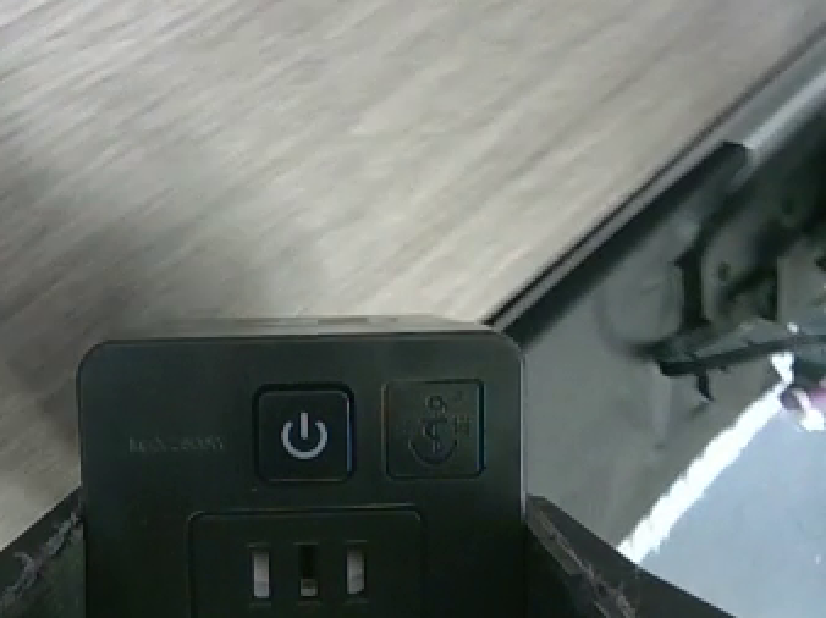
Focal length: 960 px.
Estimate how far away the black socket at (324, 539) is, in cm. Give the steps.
Physical span ~ 5.6 cm
Opposite edges: (88, 547), (521, 533)
Apparent span = sqrt((521 - 88)**2 + (547 - 533)**2) = 433 px
Distance = focal length * physical span / apparent span = 960 * 5.6 / 433 = 12.4 cm
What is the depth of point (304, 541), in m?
0.124
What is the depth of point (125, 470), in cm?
12.2
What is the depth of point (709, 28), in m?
0.274
